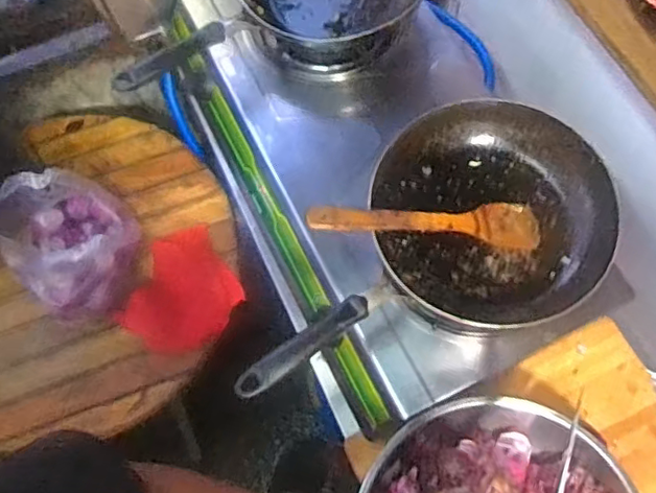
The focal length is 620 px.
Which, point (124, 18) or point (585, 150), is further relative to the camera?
point (124, 18)

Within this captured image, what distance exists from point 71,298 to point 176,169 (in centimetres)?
30.6

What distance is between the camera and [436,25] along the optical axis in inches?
35.79

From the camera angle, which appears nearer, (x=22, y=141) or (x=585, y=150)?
(x=585, y=150)

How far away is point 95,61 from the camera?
1174mm

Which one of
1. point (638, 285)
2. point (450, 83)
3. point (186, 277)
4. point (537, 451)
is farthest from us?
point (638, 285)

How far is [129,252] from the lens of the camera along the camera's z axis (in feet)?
3.298

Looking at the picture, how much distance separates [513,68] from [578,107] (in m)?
0.161

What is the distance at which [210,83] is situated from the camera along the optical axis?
0.934 meters

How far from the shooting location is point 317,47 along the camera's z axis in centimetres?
92.7

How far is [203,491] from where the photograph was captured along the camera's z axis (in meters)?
0.482

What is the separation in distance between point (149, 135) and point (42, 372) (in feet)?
1.471

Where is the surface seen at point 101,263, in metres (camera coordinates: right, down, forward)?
(-0.342, 0.026, 0.941)

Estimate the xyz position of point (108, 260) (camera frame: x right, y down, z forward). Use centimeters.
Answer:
(-33.6, 2.2, 95.1)

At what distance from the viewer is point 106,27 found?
1074mm

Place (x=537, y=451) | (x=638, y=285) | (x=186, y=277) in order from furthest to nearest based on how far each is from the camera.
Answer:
(x=638, y=285) → (x=186, y=277) → (x=537, y=451)

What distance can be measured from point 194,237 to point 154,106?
39.7cm

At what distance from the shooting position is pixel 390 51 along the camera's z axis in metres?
0.930

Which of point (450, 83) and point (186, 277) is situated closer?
point (450, 83)

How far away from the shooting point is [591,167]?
737mm

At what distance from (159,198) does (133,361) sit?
28.0 cm

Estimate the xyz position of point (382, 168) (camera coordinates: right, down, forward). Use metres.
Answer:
(0.068, -0.096, 0.768)

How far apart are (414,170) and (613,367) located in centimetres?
37.1
